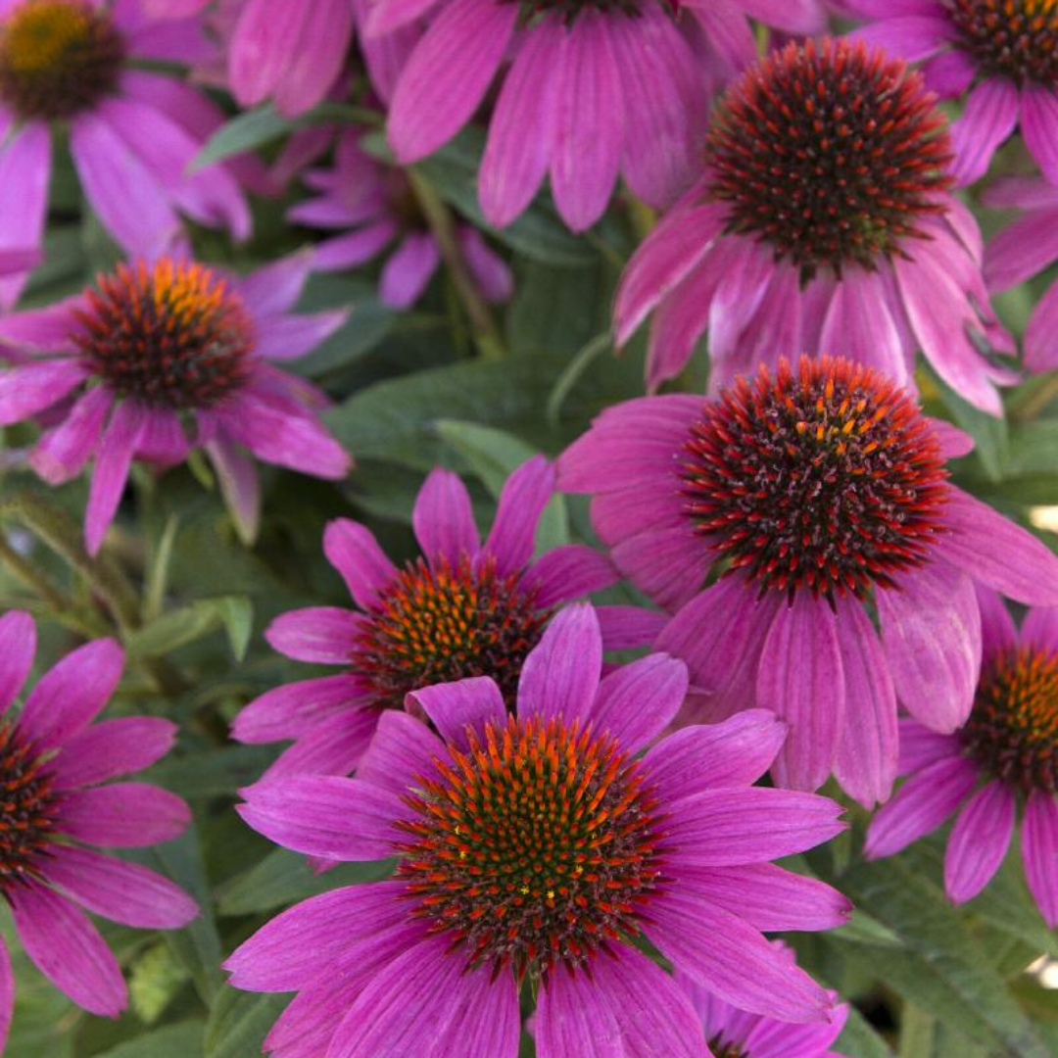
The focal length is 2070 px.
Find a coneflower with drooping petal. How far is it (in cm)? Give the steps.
Location: (820, 234)
Opposite edges: (639, 247), (976, 227)
Size in pixels = √((976 - 639)² + (247 - 227)²) = 338 px
True size ≈ 5.2 cm
Depth = focal length × true size / size in pixels = 2070 × 5.2 / 338 = 31.8 cm
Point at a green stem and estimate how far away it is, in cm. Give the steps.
Location: (458, 268)
Opposite edges: (411, 169), (499, 358)
Size in pixels = √((499 - 411)² + (358 - 169)²) = 208 px
True size ≈ 4.3 cm
Depth = focal length × true size / size in pixels = 2070 × 4.3 / 208 = 42.8 cm
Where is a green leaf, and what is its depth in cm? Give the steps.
Location: (289, 883)
Opposite edges: (219, 895), (391, 863)
Size in pixels = √((391 - 219)² + (895 - 863)²) = 175 px
True size ≈ 2.6 cm
Depth = focal length × true size / size in pixels = 2070 × 2.6 / 175 = 30.8 cm
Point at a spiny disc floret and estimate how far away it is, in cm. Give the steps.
Location: (815, 479)
Opposite edges: (684, 454), (943, 503)
Size in pixels = √((943 - 684)² + (503 - 454)²) = 264 px
True size ≈ 3.7 cm
Depth = focal length × true size / size in pixels = 2070 × 3.7 / 264 = 29.0 cm
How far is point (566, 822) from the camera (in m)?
0.27
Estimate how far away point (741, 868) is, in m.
0.27
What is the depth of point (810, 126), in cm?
31.7
